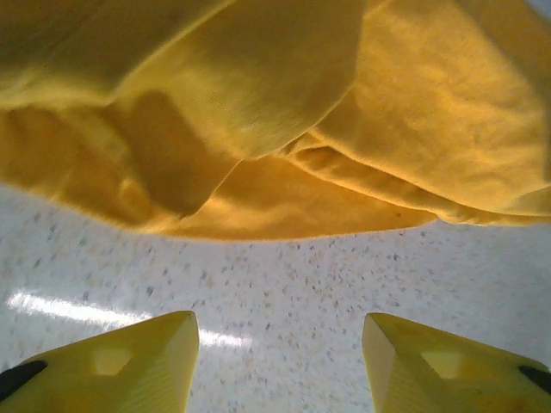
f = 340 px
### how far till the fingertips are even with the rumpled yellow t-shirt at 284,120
52 mm

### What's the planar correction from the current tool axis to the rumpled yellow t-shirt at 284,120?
right by 1 mm and up by 46 mm

